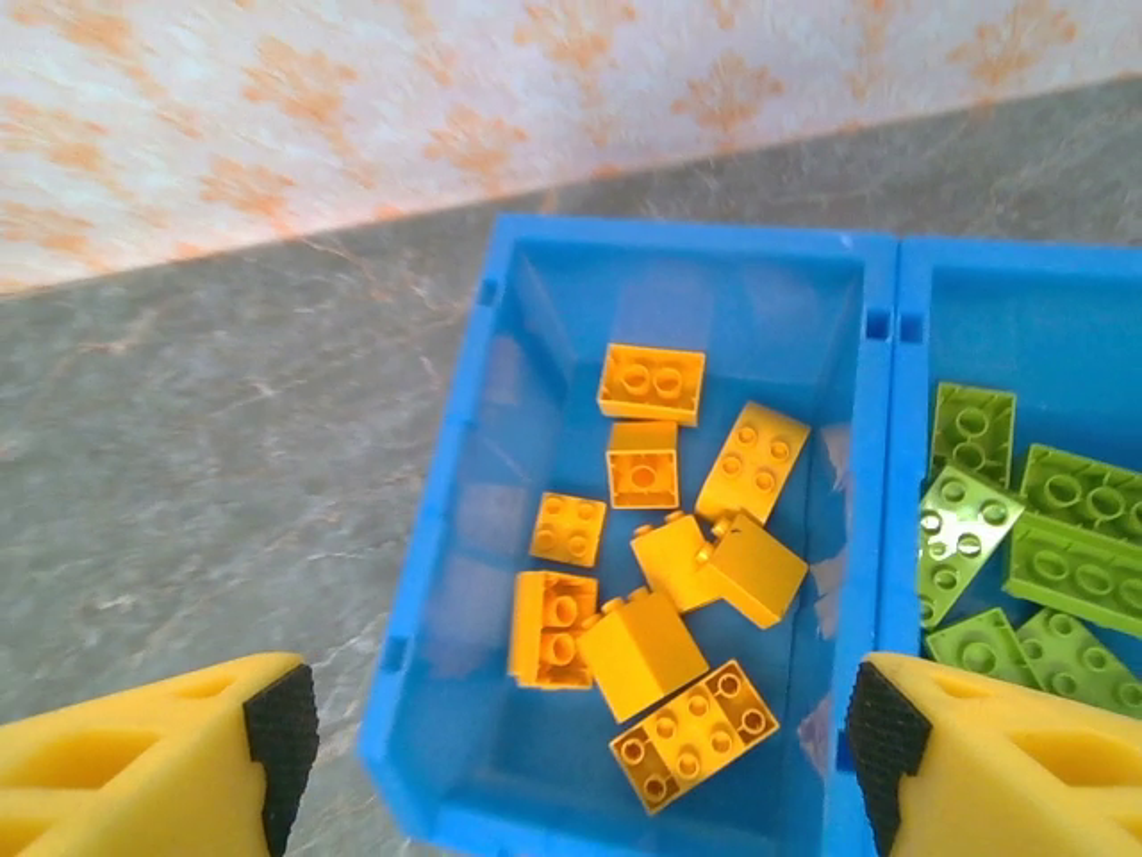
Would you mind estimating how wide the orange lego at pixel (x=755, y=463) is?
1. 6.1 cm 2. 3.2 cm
2
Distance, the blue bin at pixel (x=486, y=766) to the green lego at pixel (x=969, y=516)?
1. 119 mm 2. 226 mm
2
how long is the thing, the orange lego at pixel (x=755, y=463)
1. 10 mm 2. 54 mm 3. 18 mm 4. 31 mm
2
